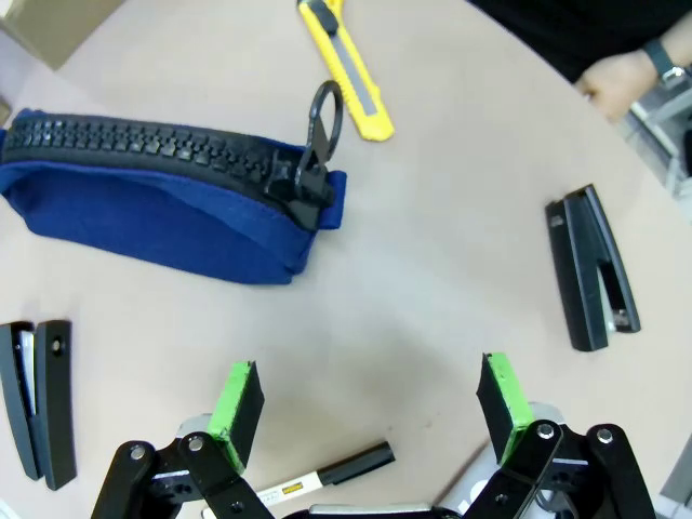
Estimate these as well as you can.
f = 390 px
Prompt: What distance separates the surface at (507, 399) from the camera?
Response: around 10.5 cm

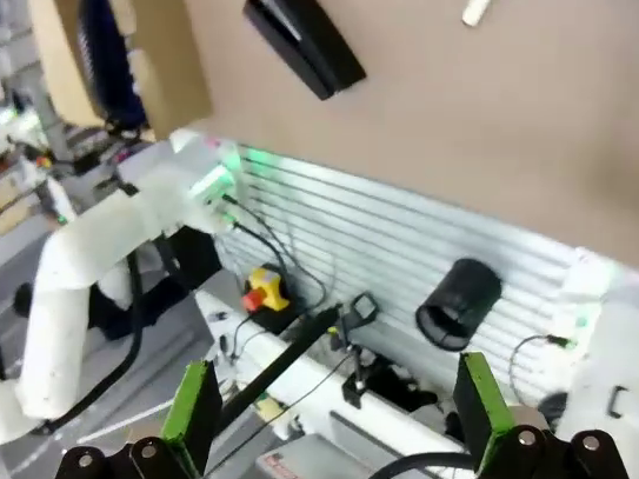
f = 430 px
Prompt: What distance separates the surface at (447, 183) from the camera?
Response: around 34.0 cm

